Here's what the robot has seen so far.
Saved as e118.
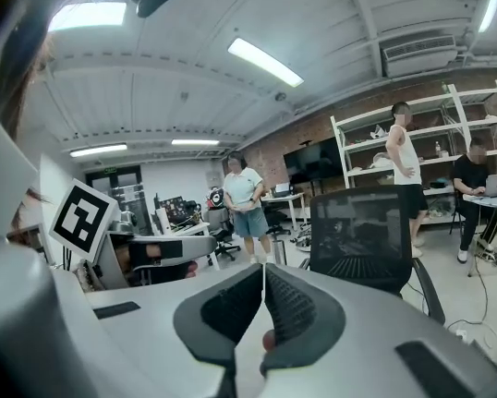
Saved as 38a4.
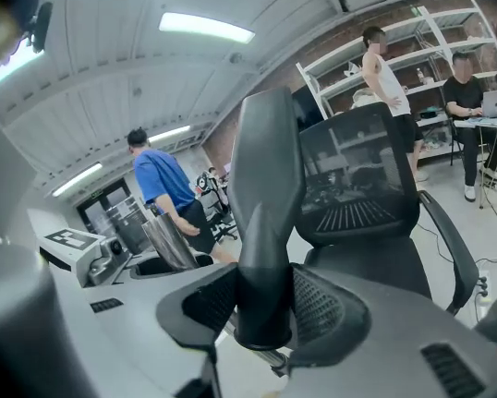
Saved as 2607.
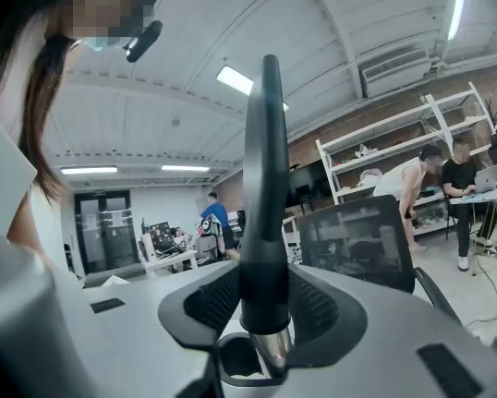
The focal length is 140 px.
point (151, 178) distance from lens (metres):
4.3
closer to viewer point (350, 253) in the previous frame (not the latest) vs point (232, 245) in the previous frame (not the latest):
point (350, 253) in the previous frame (not the latest)
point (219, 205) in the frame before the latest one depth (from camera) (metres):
2.4
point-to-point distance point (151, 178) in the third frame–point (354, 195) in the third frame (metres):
5.7
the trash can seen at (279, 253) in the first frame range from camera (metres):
0.3
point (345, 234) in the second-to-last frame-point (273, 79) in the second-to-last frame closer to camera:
point (345, 234) in the second-to-last frame
